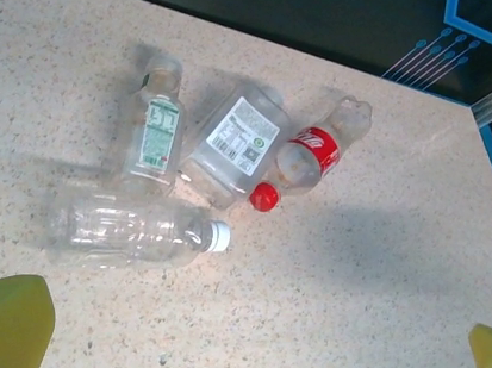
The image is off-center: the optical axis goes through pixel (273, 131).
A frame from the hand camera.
Where does the red-capped bottle lie, in mm, relative to the point between the gripper's closed fingertips? Use camera axes x right, y down, z forward. [41, -7, 441]
